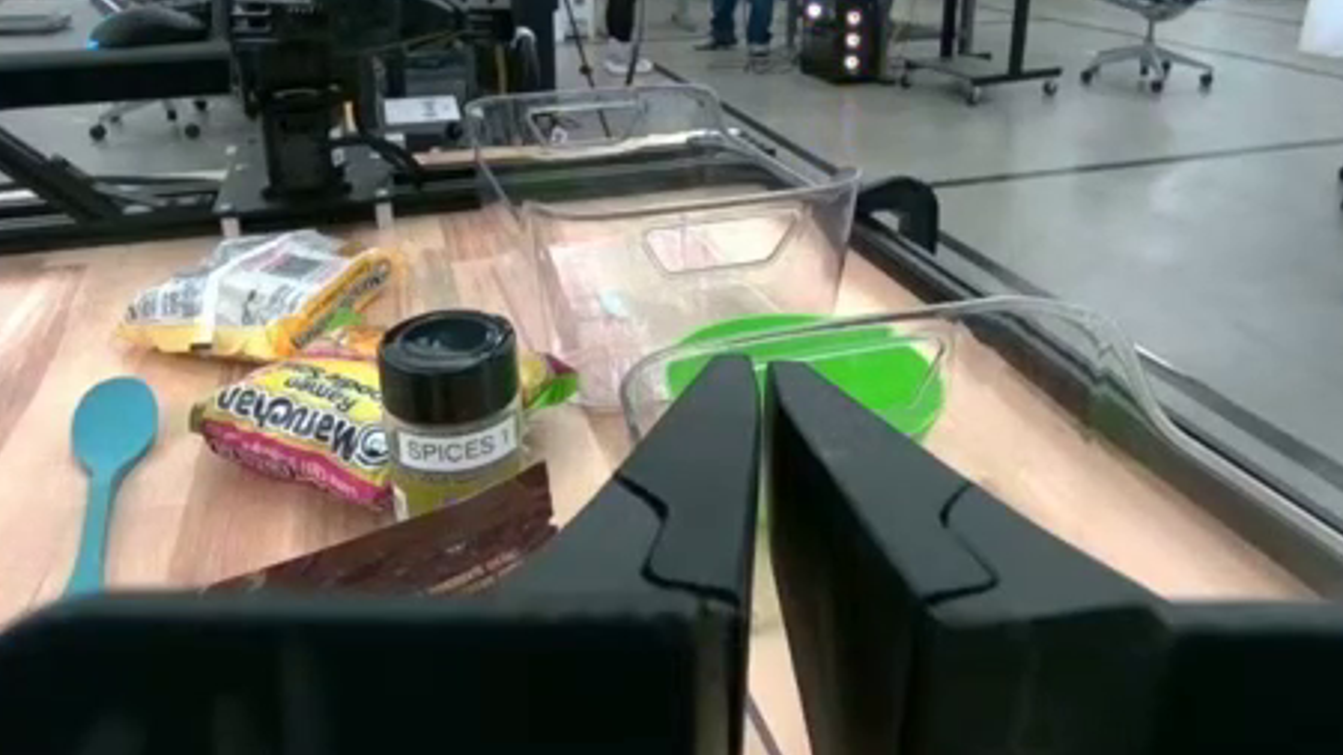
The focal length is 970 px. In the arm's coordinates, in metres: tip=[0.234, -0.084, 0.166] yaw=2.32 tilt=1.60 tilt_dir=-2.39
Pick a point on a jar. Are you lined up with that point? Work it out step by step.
Jar: at (449, 350)
Going straight down, the gripper lands: below the image
Gap right in the image ~ -0.081 m
Gap up in the image ~ 0.180 m
Image right, in the arm's axes = (cos(yaw), sin(yaw)) = (cos(2.32), sin(2.32)) = (-0.681, 0.732)
Image up, in the arm's axes = (-sin(yaw), cos(yaw)) = (-0.732, -0.681)
Move = gap right * image right + gap up * image up = -0.081 * (-0.681, 0.732) + 0.180 * (-0.732, -0.681) = (-0.077, -0.182) m
New position = tip + move = (0.234, -0.084) + (-0.077, -0.182) = (0.157, -0.266) m
Distance to move = sqrt((-0.077)**2 + (-0.182)**2) = 0.198 m
Lined up (within 0.02 m)? 0.198 >= 0.02, so no
